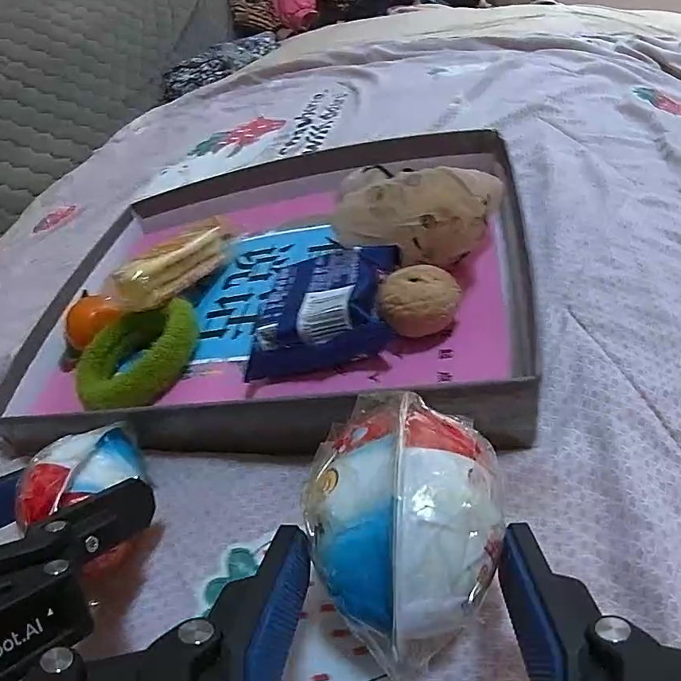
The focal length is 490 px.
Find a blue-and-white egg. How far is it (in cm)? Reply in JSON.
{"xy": [402, 531], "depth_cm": 9.6}
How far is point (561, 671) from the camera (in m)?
0.069
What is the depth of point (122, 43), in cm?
78.9
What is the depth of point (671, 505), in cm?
14.1
